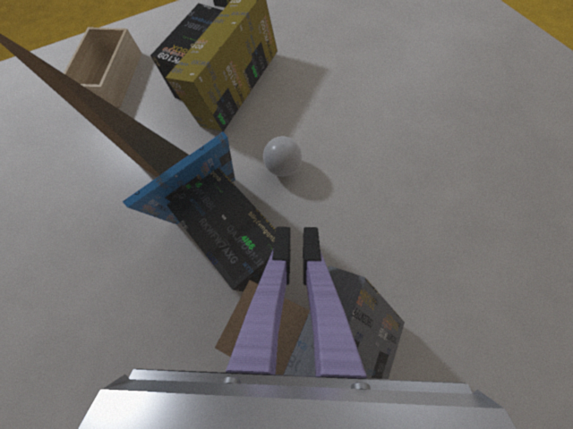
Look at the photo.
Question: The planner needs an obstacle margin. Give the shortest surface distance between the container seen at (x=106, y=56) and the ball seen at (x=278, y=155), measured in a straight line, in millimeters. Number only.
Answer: 226

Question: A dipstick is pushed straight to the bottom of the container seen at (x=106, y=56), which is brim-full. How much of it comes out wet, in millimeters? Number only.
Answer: 32

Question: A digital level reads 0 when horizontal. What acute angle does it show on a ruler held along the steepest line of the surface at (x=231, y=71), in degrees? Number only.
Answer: 79

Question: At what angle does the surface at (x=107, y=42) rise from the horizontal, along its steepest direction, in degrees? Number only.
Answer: 90

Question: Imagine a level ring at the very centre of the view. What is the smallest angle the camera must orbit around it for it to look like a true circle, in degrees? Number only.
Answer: 20

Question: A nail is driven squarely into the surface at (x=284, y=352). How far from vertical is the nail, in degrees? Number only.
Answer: 0

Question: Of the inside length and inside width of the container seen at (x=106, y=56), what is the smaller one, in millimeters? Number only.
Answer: 51

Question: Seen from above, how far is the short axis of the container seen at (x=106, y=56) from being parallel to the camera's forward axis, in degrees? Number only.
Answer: 86

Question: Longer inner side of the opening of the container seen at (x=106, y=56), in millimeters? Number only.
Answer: 103

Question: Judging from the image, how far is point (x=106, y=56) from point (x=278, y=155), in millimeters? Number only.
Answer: 340

